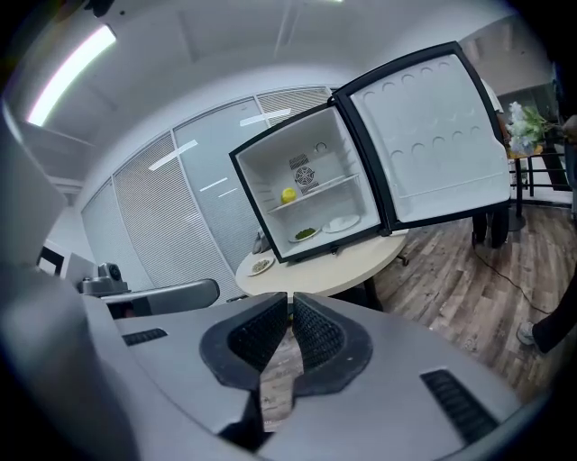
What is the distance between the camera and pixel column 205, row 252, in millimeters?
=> 1385
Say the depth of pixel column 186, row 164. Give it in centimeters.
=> 124.1
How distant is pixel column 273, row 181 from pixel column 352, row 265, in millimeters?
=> 507
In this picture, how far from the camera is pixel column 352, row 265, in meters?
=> 0.365
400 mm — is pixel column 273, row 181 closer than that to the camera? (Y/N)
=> N.
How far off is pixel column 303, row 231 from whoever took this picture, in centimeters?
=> 62.5
